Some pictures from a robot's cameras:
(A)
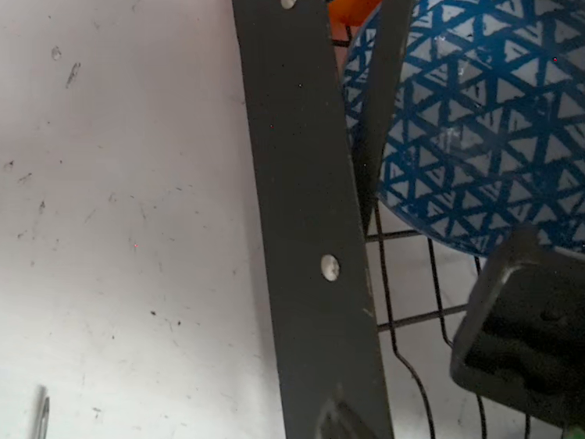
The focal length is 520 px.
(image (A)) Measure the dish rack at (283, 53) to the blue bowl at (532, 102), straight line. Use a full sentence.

In the real scene, the dish rack at (283, 53) and the blue bowl at (532, 102) are separated by 101mm, point to point.

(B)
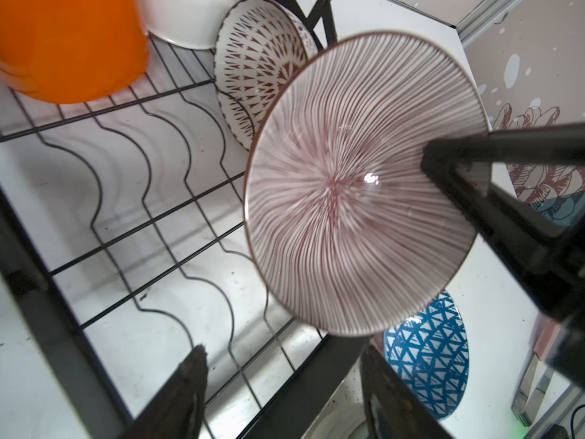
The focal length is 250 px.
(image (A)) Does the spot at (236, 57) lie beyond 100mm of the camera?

Yep

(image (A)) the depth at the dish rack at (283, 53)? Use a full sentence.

The dish rack at (283, 53) sits 207mm from the camera.

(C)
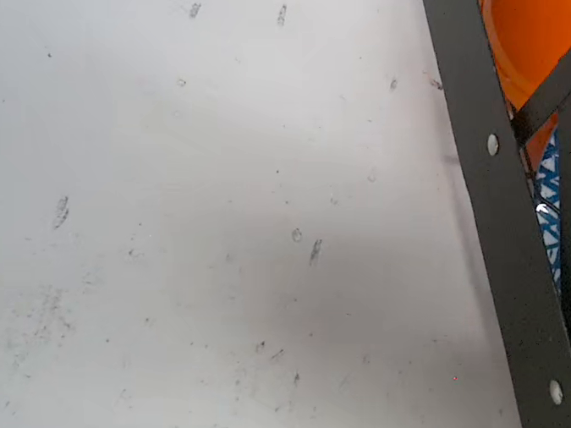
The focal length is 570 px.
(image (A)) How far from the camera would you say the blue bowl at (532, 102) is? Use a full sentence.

The blue bowl at (532, 102) appears at a camera distance of 239mm.

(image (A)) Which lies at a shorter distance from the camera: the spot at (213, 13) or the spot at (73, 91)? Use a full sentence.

Checking the spot at (213, 13) against the spot at (73, 91), the one with less depth is the spot at (73, 91).

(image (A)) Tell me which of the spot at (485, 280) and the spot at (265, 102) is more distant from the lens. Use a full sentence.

Of the spot at (485, 280) and the spot at (265, 102), the more remote from the camera is the spot at (265, 102).

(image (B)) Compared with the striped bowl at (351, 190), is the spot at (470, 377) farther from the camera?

Yep

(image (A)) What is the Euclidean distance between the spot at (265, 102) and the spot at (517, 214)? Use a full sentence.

As the crow flies, the spot at (265, 102) to the spot at (517, 214) is 113mm.

